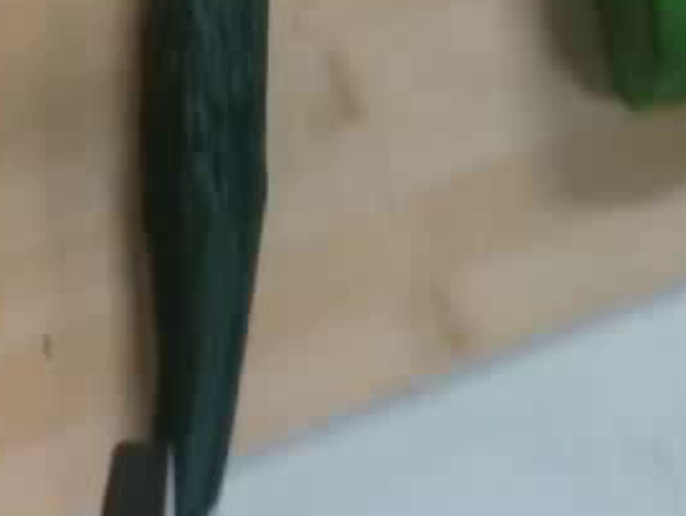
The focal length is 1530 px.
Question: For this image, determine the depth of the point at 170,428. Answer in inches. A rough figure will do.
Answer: 15 inches or so.

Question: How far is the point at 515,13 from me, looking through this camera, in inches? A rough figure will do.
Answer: Its depth is about 17 inches.

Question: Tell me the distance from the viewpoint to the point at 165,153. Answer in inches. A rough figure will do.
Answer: It's 15 inches away.

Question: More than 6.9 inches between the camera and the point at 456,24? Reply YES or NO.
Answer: YES

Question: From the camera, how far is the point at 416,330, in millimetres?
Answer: 414 millimetres.

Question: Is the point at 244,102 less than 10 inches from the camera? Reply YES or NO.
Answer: NO

